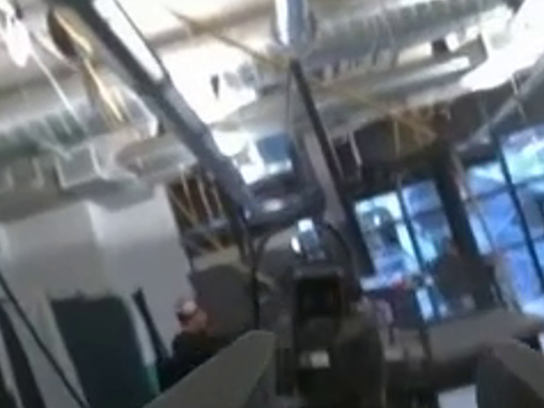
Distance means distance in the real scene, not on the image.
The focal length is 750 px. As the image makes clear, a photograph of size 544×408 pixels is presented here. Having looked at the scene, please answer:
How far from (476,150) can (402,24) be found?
1.22 metres

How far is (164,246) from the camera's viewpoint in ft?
16.96

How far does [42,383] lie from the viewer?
5.54 m

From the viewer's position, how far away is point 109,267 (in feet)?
17.00

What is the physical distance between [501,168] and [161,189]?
2.43 metres

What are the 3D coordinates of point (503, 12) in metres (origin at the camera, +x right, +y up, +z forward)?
(1.518, 1.247, 4.801)

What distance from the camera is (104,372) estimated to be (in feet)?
18.19

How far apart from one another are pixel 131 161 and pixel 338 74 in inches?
60.24

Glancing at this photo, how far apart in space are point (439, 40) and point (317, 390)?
457.9 centimetres

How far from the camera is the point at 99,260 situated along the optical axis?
5.19m

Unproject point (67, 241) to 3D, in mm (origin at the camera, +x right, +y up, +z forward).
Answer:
(-1390, -266, 5209)

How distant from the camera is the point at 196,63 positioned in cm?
444.6

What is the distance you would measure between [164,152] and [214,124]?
591 millimetres

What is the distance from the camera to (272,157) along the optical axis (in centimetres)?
496.7

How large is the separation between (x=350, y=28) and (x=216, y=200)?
1494 millimetres

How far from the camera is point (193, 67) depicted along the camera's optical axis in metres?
4.47

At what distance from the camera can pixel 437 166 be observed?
1.50m

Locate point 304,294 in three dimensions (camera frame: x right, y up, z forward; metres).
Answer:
(0.030, -0.082, 0.669)
